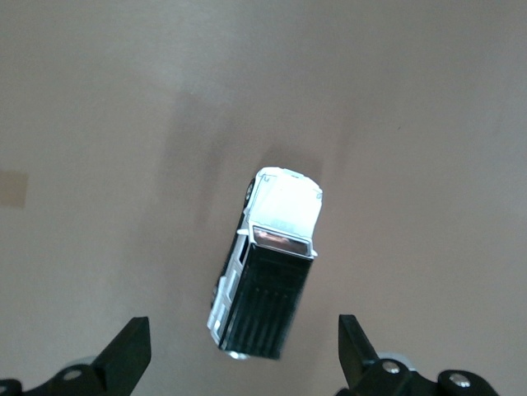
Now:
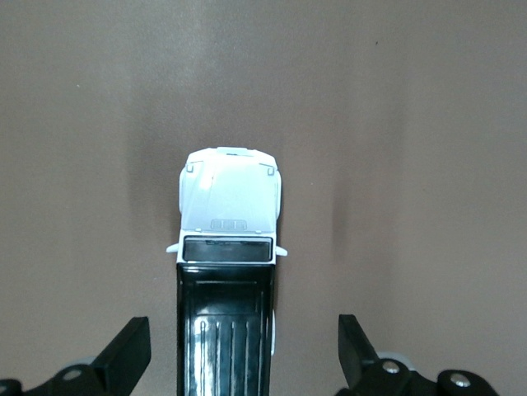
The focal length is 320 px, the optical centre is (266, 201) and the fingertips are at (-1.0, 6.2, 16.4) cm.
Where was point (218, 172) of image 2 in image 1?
[285, 187]
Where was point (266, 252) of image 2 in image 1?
[305, 250]
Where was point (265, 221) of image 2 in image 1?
[307, 229]
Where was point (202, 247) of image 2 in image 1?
[264, 236]
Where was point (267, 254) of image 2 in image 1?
[306, 251]
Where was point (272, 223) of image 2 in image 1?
[311, 232]
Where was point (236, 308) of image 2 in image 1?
[281, 283]
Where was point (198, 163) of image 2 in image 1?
[272, 177]
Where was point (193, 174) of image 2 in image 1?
[268, 183]
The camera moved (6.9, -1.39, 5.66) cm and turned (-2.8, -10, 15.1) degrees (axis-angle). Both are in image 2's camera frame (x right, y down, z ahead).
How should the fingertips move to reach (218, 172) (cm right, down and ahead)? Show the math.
In image 1: (285, 187)
Lens distortion: small
Without the rotation = (285, 187) rotated by (2.8, 10, -15.1) degrees = (335, 159)
Disparity in x = 335 - 218 = 117 px
Pixels from centre = 335 - 266 = 69 px
Depth = (focal length * move right - pixels from centre * move ahead) / disparity = (320 * 6.9 - 69 * 5.66) / 117 = (2208 - 390.54) / 117 = 1817.46 / 117 = 15.5 cm
Right of the camera = (x - centre x) * depth / focal length = (218 - 266) * 15.5 / 320 = -2.3 cm
Down from the camera = (y - centre y) * depth / focal length = (172 - 201) * 15.5 / 320 = -1.4 cm
Offset = (right, down, depth) - fingertips = (-2.3, -1.4, 15.5) - (-1.0, 6.2, 16.4) = (-1.3, -7.6, -0.9) cm
Between the fingers? no
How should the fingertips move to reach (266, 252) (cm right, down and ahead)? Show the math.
In image 1: (305, 250)
Lens distortion: small
Without the rotation = (305, 250) rotated by (2.8, 10, -15.1) degrees = (372, 216)
Disparity in x = 372 - 266 = 106 px
Pixels from centre = 372 - 266 = 106 px
Depth = (focal length * move right - pixels from centre * move ahead) / disparity = (320 * 6.9 - 106 * 5.66) / 106 = (2208 - 599.96) / 106 = 1608.04 / 106 = 15.2 cm
Right of the camera = (x - centre x) * depth / focal length = (266 - 266) * 15.2 / 320 = 0.0 cm
Down from the camera = (y - centre y) * depth / focal length = (252 - 201) * 15.2 / 320 = 2.4 cm
Offset = (right, down, depth) - fingertips = (0.0, 2.4, 15.2) - (-1.0, 6.2, 16.4) = (1.0, -3.8, -1.2) cm
Between the fingers? no
